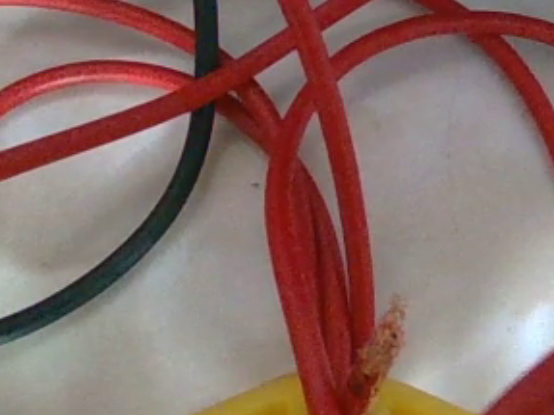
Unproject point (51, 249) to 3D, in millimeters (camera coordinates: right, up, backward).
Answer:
(-30, -6, -106)

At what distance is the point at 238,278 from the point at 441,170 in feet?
0.106

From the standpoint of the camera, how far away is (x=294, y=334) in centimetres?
8.7

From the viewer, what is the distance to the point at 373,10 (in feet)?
0.371

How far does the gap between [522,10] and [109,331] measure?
0.250ft

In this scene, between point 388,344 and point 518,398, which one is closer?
point 518,398

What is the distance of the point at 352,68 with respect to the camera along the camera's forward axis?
0.111 m

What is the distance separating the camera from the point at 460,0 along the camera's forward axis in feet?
0.371

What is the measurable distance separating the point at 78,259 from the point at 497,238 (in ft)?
0.189

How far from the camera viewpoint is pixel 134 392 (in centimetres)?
10.2

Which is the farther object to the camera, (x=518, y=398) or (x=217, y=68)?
(x=217, y=68)

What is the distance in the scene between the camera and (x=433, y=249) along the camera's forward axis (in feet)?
0.344

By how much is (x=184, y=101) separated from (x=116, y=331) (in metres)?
0.032

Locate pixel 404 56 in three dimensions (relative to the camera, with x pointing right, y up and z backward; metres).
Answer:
(0.019, 0.023, -0.111)

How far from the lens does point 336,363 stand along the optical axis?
0.307 ft

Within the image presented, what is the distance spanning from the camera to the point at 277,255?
9.1 centimetres

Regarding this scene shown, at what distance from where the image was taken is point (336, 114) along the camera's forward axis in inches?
3.63

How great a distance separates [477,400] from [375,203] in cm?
2.9

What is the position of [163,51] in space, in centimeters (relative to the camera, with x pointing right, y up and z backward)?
(-1.7, 2.3, -11.2)

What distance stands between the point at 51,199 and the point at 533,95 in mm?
70
